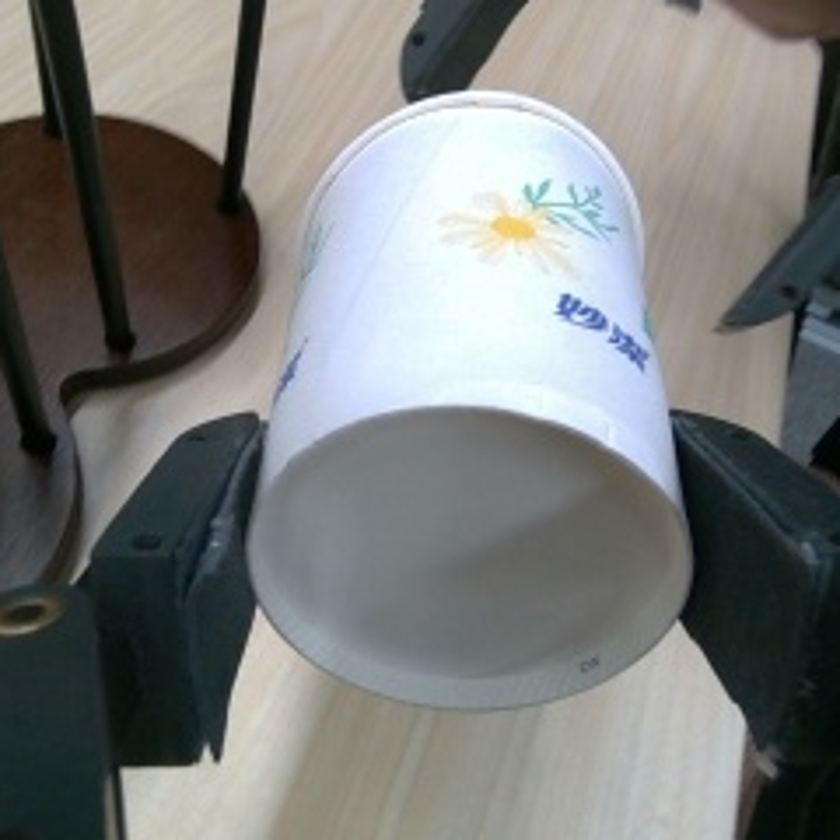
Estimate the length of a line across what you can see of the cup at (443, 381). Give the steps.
Actual span ≈ 8.8 cm
Edges: (403, 111), (492, 710)
Span in pixels = √((492 − 403)² + (710 − 111)²) = 606 px
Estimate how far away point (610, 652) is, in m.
0.088
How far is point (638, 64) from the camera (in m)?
0.376
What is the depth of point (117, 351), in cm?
21.3
